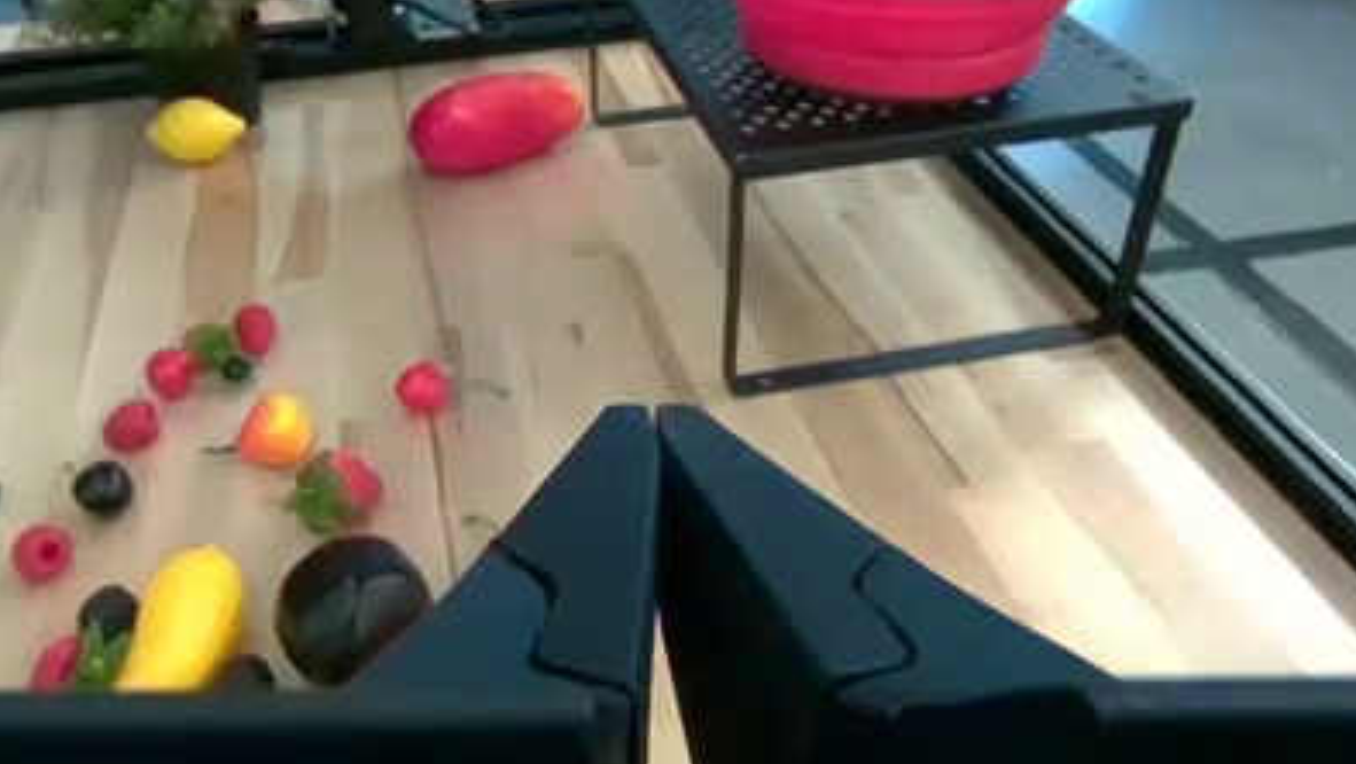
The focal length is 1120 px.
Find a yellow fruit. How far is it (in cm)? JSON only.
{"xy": [184, 645], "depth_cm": 40.6}
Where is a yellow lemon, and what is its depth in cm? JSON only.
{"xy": [194, 132], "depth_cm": 75.1}
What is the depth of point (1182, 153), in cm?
231.1
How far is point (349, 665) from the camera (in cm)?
39.3
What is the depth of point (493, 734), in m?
0.035
